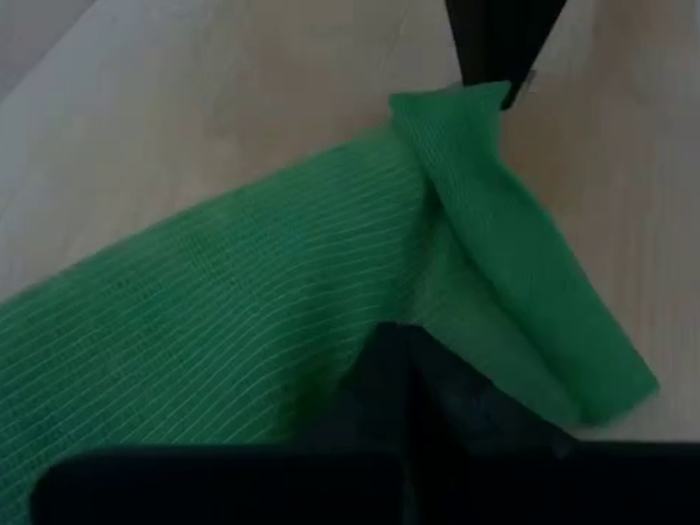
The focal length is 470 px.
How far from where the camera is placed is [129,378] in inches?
3.90

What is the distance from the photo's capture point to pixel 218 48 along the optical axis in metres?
0.154

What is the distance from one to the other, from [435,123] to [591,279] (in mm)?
60

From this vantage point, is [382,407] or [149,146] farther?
[149,146]

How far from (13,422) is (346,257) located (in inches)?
3.03

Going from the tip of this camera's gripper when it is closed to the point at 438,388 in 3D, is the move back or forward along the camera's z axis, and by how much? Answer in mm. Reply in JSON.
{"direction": "back", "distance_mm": 36}

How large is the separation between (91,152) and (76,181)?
0.010 meters

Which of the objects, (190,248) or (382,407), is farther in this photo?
(190,248)

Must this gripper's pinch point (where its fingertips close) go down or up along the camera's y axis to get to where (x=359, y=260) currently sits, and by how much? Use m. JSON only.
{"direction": "up", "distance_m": 0.021}

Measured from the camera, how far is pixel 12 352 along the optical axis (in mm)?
98

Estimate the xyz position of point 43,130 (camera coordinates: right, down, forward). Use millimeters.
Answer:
(-85, -36, 131)

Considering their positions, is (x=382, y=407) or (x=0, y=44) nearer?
(x=382, y=407)

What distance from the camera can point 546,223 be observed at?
0.409 feet

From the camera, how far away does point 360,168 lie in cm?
12.9

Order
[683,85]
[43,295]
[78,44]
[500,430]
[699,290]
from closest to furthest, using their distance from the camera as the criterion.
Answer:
[500,430]
[43,295]
[699,290]
[78,44]
[683,85]

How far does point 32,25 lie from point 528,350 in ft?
0.581

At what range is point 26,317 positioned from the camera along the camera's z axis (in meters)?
0.102

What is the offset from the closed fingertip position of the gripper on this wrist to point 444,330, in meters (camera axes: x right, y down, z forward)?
(0.011, -0.004, 0.004)

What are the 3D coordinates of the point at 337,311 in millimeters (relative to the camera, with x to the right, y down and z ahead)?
(-3, 12, 111)

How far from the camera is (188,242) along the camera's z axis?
11.5 centimetres

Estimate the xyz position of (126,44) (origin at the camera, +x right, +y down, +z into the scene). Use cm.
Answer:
(-7.1, -6.9, 15.0)

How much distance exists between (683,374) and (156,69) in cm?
17.0

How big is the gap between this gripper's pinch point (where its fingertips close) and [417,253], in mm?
26

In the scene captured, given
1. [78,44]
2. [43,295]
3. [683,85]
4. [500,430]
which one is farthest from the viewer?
[683,85]

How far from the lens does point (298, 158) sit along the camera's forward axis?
136mm

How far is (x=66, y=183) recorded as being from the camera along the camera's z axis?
0.123 meters

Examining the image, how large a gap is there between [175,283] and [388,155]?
0.214 ft
